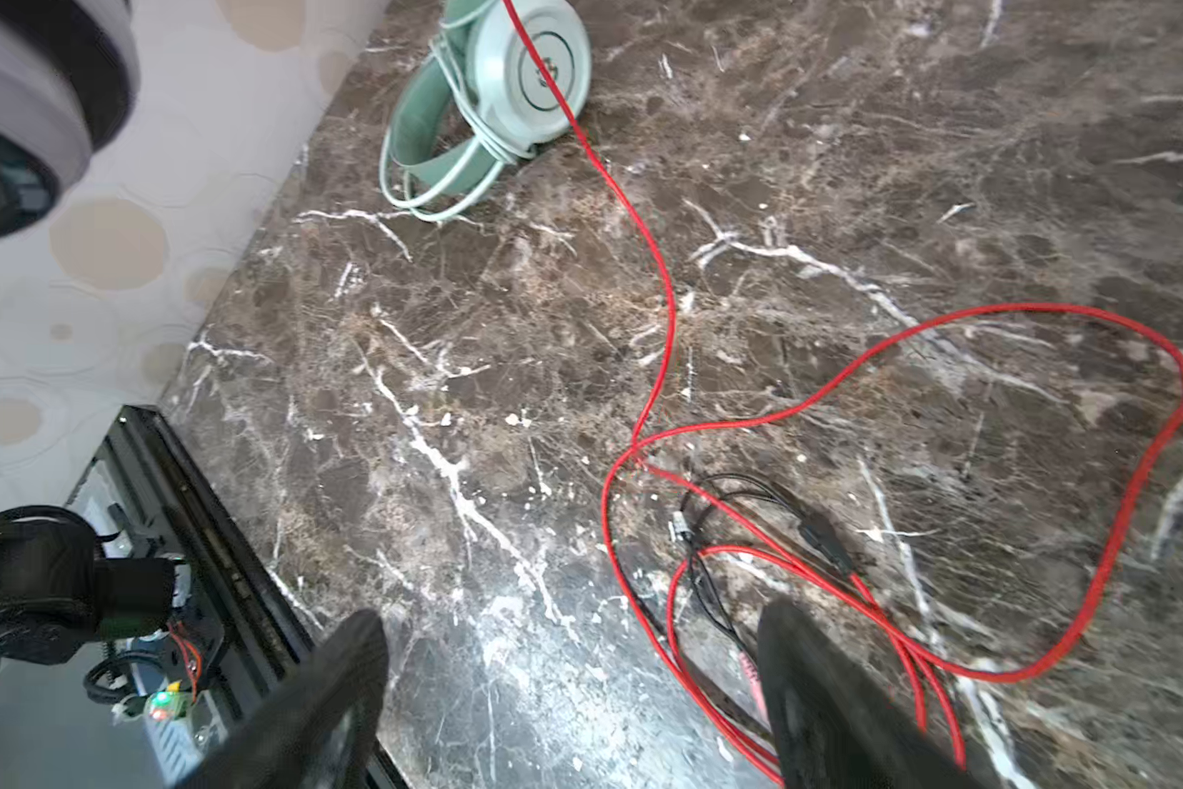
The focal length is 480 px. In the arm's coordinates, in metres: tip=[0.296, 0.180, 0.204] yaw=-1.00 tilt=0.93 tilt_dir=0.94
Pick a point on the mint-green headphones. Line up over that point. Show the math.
Mint-green headphones: pixel (481, 72)
Going straight down, the gripper lands at: (727, 584)
Error right in the image ≈ -0.127 m
Error up in the image ≈ 0.332 m
Image right, in the arm's axes = (cos(yaw), sin(yaw)) = (cos(-1.00), sin(-1.00)) = (0.540, -0.841)
Image up, in the arm's axes = (-sin(yaw), cos(yaw)) = (0.841, 0.540)
Move = error right · image right + error up · image up = -0.127 · (0.540, -0.841) + 0.332 · (0.841, 0.540) = (0.211, 0.286) m
New position = tip + move = (0.296, 0.180) + (0.211, 0.286) = (0.507, 0.466) m
Length of the move = √(0.211² + 0.286²) = 0.355 m
Lined up before moving (within 0.02 m)? 0.355 ≥ 0.02, so no
